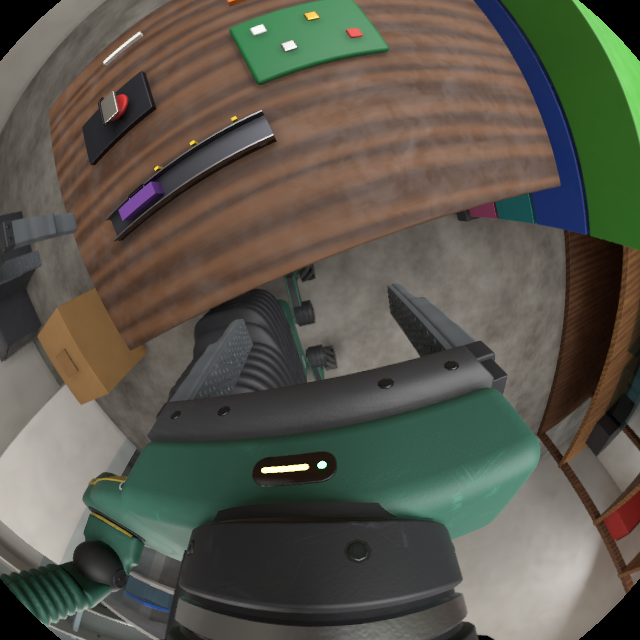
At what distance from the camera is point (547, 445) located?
5.128 feet

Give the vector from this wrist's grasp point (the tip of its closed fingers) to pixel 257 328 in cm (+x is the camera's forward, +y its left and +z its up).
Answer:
(41.7, 15.3, -2.4)

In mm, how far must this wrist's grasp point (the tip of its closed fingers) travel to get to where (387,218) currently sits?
236

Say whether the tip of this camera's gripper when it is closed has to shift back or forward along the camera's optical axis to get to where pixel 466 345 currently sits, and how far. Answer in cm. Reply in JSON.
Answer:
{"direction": "back", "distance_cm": 10.0}

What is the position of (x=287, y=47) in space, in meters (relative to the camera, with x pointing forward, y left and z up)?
(0.203, 0.048, 0.403)

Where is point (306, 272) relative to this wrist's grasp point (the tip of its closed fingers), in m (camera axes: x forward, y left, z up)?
(0.794, 0.052, 0.187)

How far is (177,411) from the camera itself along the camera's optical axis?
7.4 cm

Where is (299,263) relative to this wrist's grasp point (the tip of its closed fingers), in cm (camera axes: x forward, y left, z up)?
(18.0, 2.8, 8.2)

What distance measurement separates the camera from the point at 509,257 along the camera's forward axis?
105.5 cm

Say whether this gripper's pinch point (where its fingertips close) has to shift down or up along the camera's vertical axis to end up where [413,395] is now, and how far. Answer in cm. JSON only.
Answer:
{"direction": "down", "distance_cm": 2.3}

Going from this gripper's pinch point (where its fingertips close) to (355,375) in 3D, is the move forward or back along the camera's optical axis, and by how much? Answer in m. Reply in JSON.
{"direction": "back", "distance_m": 0.112}

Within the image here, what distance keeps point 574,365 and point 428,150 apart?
2.452 m

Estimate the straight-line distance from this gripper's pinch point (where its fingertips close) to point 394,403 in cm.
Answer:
13.1

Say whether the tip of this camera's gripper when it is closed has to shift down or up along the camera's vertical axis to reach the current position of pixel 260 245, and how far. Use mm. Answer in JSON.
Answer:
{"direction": "up", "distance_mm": 109}

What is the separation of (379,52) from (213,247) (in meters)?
0.423

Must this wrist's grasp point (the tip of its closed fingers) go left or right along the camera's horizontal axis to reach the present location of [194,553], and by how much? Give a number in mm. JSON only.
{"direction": "left", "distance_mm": 20}

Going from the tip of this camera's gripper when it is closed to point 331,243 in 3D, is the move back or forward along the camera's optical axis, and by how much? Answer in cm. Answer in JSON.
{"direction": "forward", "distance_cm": 16.8}

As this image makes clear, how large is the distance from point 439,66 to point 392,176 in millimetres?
249

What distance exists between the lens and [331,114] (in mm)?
273

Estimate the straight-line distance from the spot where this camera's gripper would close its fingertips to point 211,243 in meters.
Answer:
0.260
